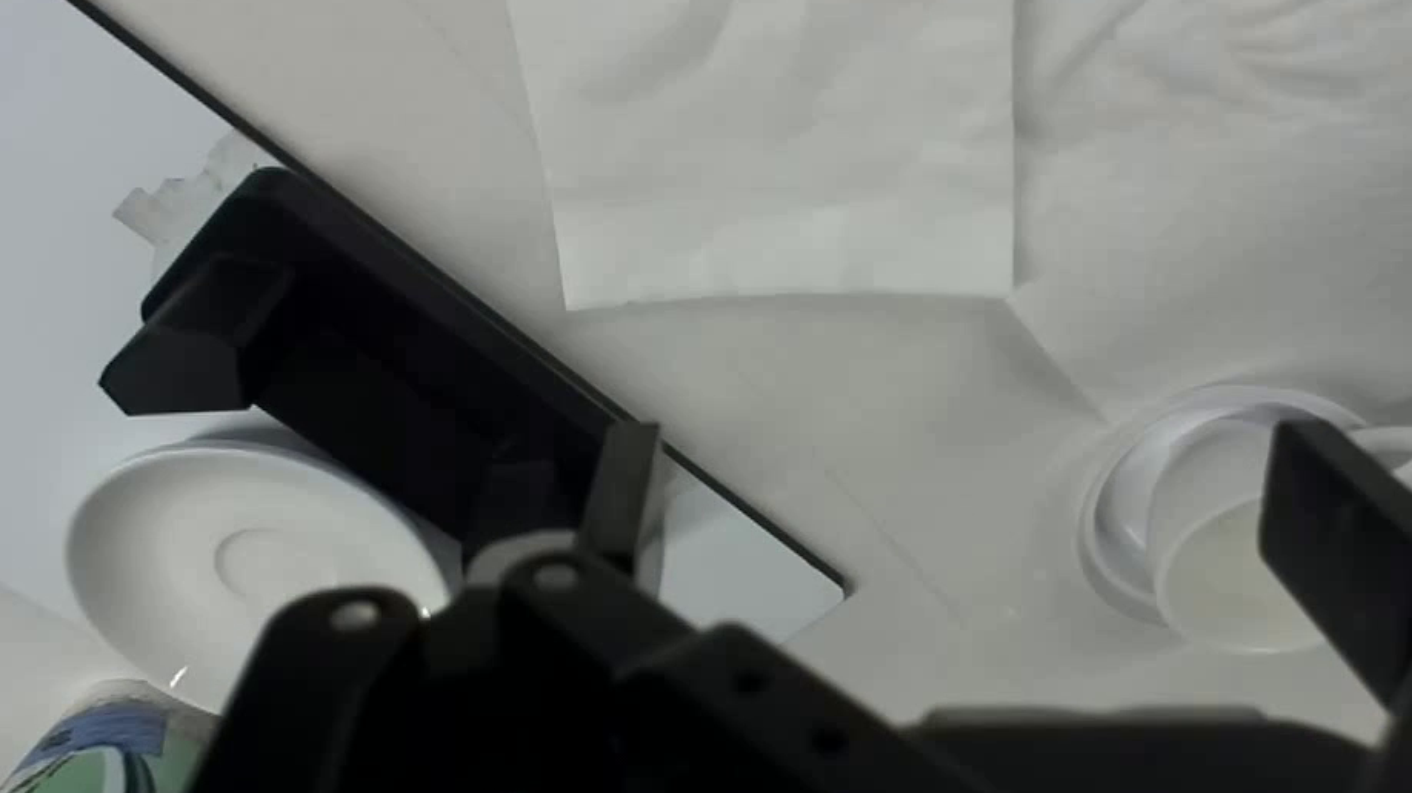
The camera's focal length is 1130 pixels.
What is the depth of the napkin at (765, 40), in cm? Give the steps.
Actual size ≈ 12.1 cm
Endpoints: (519, 49), (1013, 32)
Apparent size = √((1013 - 519)² + (49 - 32)²) = 494 px
Distance = focal length × actual size / apparent size = 1130 × 12.1 / 494 = 27.7 cm
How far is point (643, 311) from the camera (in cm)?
32.2
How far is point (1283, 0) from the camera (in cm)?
26.7
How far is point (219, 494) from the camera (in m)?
0.344
